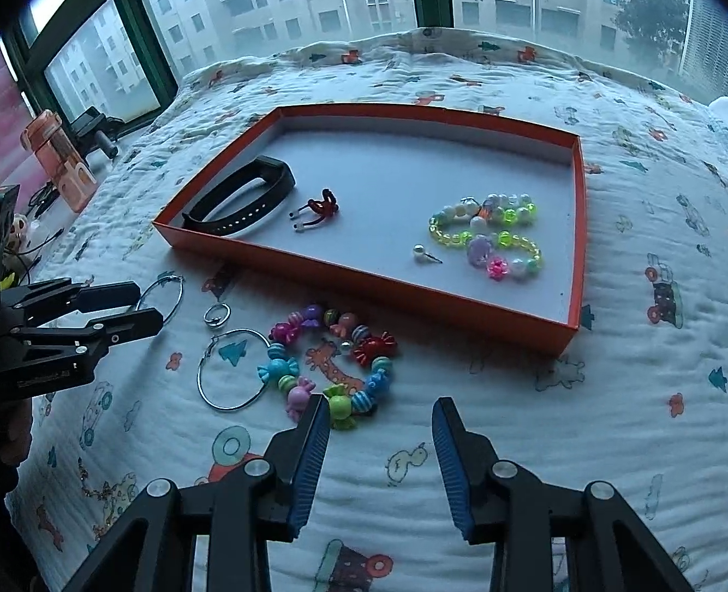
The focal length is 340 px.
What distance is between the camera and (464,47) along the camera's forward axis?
38.0 centimetres

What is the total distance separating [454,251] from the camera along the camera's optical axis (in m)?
0.192

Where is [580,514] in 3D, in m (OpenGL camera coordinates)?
(0.052, -0.052, -0.055)

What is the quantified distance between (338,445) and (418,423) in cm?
3.8

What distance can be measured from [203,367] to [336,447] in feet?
0.308

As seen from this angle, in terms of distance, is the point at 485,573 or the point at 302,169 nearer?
the point at 485,573

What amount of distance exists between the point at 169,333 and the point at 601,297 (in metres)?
0.271

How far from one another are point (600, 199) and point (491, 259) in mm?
121

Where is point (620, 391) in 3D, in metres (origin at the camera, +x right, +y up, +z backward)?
(0.126, -0.045, -0.124)

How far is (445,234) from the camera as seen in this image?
0.199 m

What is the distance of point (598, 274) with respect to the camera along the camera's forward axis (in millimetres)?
165

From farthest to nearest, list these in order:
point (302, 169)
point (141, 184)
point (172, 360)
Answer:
point (141, 184)
point (302, 169)
point (172, 360)

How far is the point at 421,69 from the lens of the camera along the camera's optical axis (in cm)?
37.9

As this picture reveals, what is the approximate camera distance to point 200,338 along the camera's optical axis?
7.53 inches

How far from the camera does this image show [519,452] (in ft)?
0.401

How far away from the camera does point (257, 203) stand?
23.1 centimetres

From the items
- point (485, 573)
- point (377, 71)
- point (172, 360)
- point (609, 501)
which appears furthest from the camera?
point (377, 71)

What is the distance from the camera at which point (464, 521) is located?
64 millimetres

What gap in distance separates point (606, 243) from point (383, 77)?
355 millimetres

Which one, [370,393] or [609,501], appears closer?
[609,501]

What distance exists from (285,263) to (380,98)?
0.277 meters

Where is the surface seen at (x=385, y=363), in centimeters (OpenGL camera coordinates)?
(1.0, -3.2, -15.4)

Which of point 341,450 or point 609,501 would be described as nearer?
point 609,501
